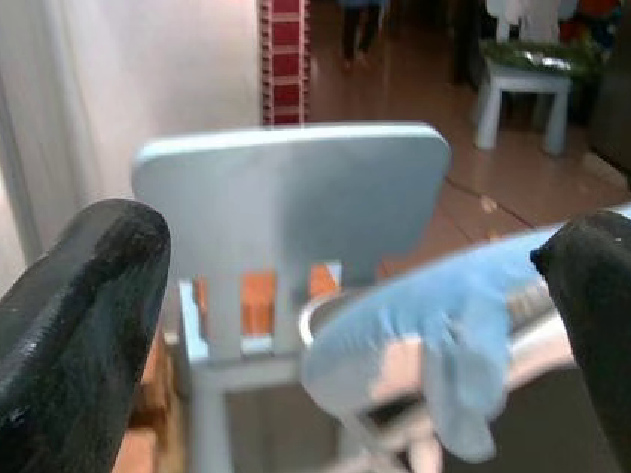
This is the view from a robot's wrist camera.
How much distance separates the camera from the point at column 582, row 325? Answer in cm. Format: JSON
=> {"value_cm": 9.2}
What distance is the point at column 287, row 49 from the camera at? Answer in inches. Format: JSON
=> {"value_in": 37.0}
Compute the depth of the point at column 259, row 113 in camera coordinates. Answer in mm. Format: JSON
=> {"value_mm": 1006}
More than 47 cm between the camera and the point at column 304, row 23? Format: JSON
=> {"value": true}
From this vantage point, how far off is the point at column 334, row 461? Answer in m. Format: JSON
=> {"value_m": 1.054}
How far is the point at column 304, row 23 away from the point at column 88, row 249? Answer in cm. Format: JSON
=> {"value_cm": 91.4}
